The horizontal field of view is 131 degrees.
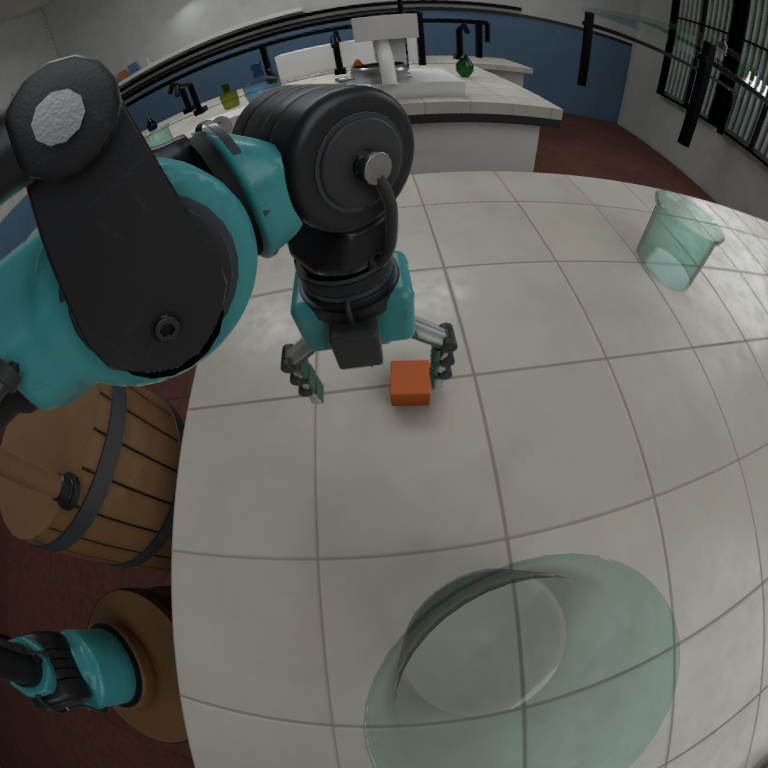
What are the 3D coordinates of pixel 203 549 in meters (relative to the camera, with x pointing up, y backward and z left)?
(-0.218, -0.362, 0.237)

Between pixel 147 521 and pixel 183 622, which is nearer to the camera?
pixel 183 622

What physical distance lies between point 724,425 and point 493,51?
5345 millimetres

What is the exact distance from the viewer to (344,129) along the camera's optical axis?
4.12 inches

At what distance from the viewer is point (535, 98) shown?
1231 millimetres

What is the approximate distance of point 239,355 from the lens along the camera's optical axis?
510 millimetres

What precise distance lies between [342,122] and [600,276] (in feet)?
1.99

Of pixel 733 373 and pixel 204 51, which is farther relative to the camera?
pixel 204 51

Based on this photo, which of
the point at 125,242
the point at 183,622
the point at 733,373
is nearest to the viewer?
the point at 125,242

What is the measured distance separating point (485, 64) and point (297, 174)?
364.3 centimetres

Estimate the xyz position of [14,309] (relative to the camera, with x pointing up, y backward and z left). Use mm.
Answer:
(25, -62, 124)

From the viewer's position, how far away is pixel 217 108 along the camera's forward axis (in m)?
1.96

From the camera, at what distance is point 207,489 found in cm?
40.4

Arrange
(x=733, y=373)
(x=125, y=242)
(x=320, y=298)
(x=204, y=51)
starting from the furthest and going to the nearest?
(x=204, y=51), (x=733, y=373), (x=320, y=298), (x=125, y=242)

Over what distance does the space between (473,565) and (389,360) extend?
0.29m

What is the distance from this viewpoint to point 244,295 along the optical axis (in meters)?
0.13

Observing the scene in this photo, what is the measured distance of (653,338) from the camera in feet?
1.46

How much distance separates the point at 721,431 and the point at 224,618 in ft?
2.56

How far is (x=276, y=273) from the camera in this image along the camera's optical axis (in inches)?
23.62

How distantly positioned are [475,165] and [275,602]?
2.00m

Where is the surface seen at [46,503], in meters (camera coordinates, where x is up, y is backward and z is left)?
(-0.165, -0.276, 0.467)

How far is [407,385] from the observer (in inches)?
16.26

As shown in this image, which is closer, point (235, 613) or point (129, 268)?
point (129, 268)
